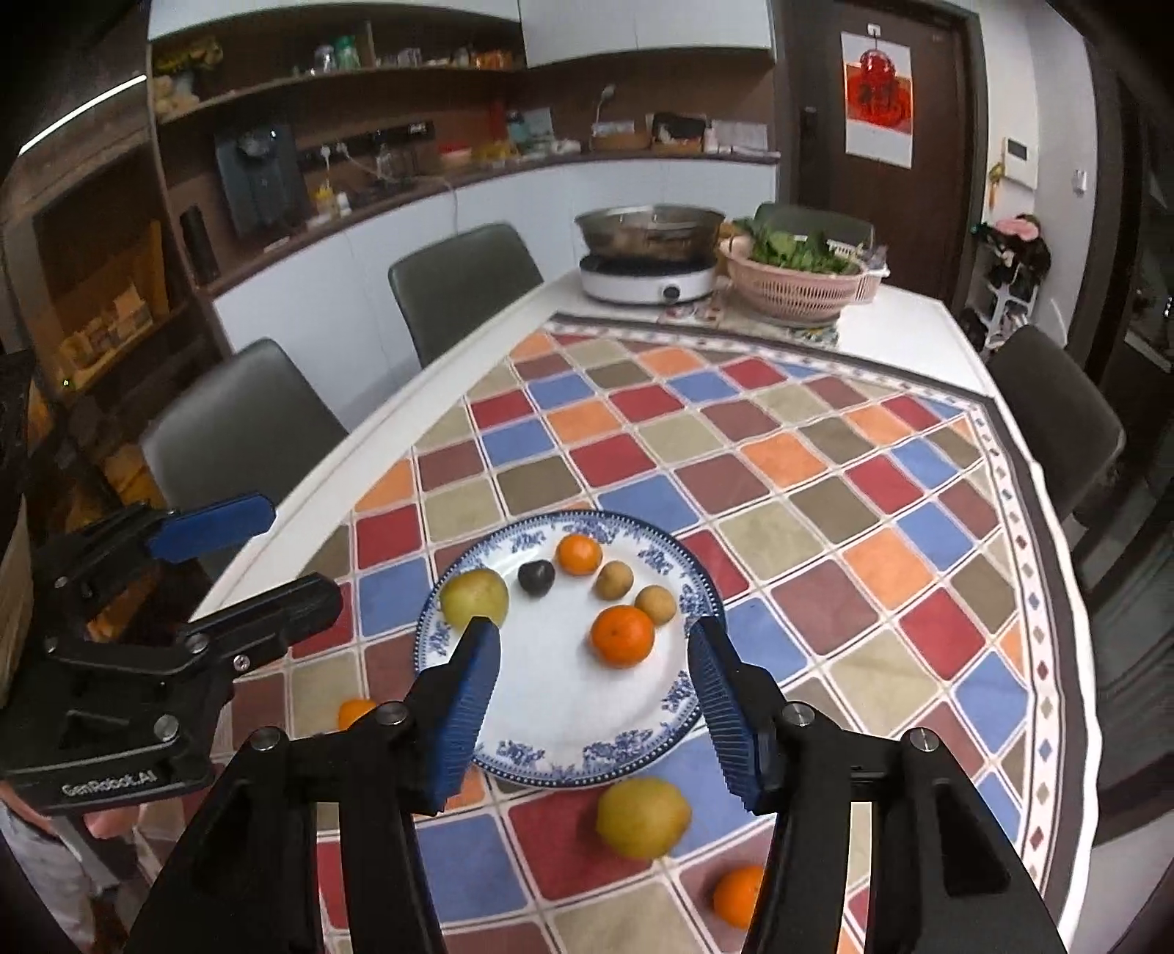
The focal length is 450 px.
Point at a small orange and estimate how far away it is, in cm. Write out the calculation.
Location: (621, 630)
Edge pixels: (590, 636), (654, 636)
Size in the image = 654 − 590 = 64 px
Physical size ≈ 4.0 cm
Distance = focal length × physical size / size in the image = 450 × 4.0 / 64 = 28.1 cm
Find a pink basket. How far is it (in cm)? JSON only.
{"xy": [805, 299], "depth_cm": 55.6}
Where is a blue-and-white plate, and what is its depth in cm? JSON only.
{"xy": [569, 720], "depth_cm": 26.4}
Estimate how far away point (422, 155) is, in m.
1.238
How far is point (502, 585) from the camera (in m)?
0.303
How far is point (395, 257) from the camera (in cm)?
100.3
